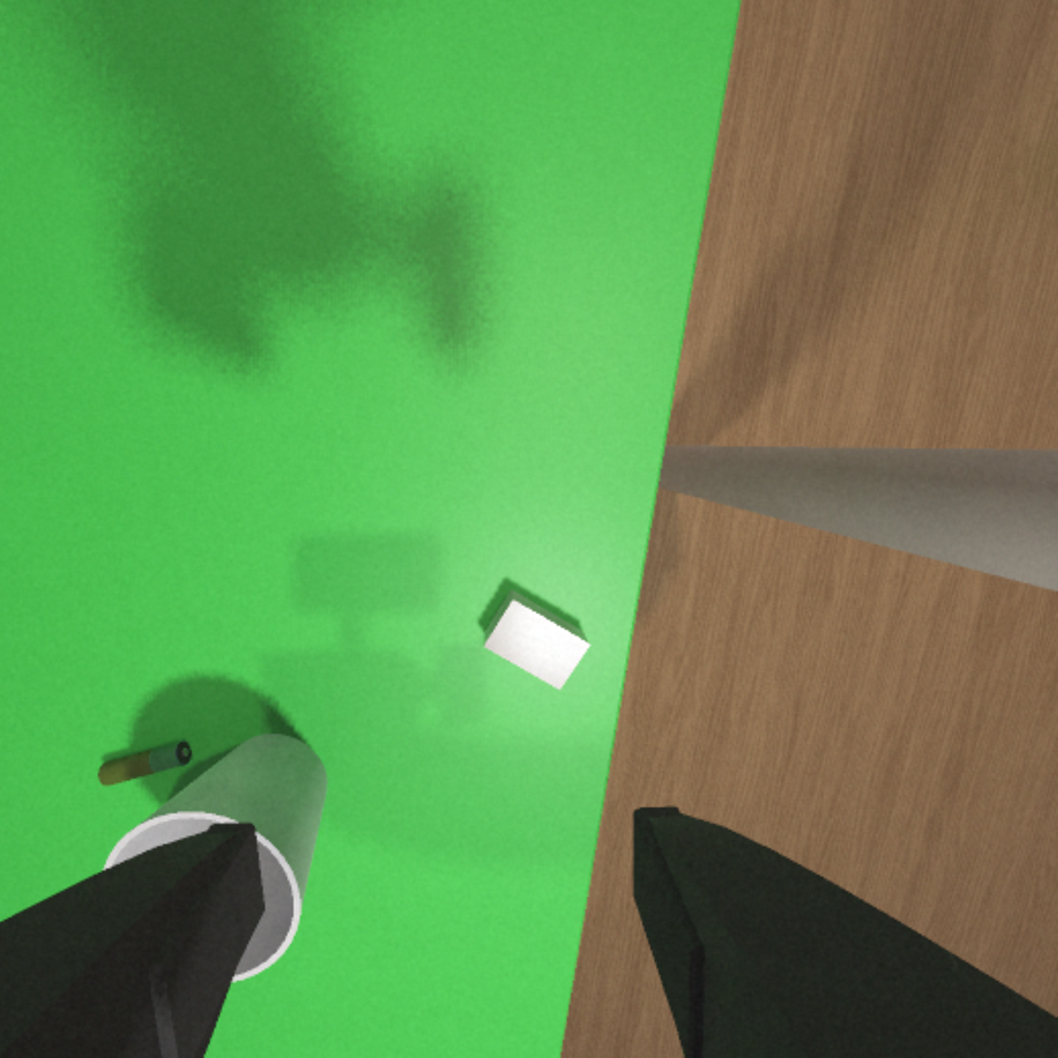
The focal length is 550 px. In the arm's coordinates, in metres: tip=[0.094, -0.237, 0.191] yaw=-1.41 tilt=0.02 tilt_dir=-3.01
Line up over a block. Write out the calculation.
Block: pixel (535, 639)
Spot straight below the gripper: (476, 565)
Error right in the image ≈ 0.031 m
Error up in the image ≈ -0.038 m
Image right, in the arm's axes = (cos(yaw), sin(yaw)) = (cos(-1.41), sin(-1.41)) = (0.160, -0.987)
Image up, in the arm's axes = (-sin(yaw), cos(yaw)) = (0.987, 0.160)
Move = error right · image right + error up · image up = 0.031 · (0.160, -0.987) + (-0.038) · (0.987, 0.160) = (-0.033, -0.037) m
Target = tip + move = (0.094, -0.237) + (-0.033, -0.037) = (0.061, -0.274) m
Distance to move = √((-0.033)² + (-0.037)²) = 0.050 m
Lined up before the move (within 0.02 m)? 0.050 ≥ 0.02, so no
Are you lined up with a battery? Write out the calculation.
Battery: pixel (145, 763)
Spot straight below the gripper: (476, 565)
Error right in the image ≈ -0.200 m
Error up in the image ≈ -0.107 m
Image right, in the arm's axes = (cos(yaw), sin(yaw)) = (cos(-1.41), sin(-1.41)) = (0.160, -0.987)
Image up, in the arm's axes = (-sin(yaw), cos(yaw)) = (0.987, 0.160)
Move = error right · image right + error up · image up = -0.200 · (0.160, -0.987) + (-0.107) · (0.987, 0.160) = (-0.138, 0.180) m
Target = tip + move = (0.094, -0.237) + (-0.138, 0.180) = (-0.044, -0.057) m
Distance to move = √((-0.138)² + 0.180²) = 0.227 m
Lined up (within 0.02 m)? 0.227 ≥ 0.02, so no
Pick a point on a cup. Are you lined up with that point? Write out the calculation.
Cup: pixel (280, 812)
Spot straight below the gripper: (476, 565)
Error right in the image ≈ -0.099 m
Error up in the image ≈ -0.104 m
Image right, in the arm's axes = (cos(yaw), sin(yaw)) = (cos(-1.41), sin(-1.41)) = (0.160, -0.987)
Image up, in the arm's axes = (-sin(yaw), cos(yaw)) = (0.987, 0.160)
Move = error right · image right + error up · image up = -0.099 · (0.160, -0.987) + (-0.104) · (0.987, 0.160) = (-0.118, 0.081) m
Target = tip + move = (0.094, -0.237) + (-0.118, 0.081) = (-0.024, -0.156) m
Distance to move = √((-0.118)² + 0.081²) = 0.143 m
Lined up (within 0.02 m)? 0.143 ≥ 0.02, so no
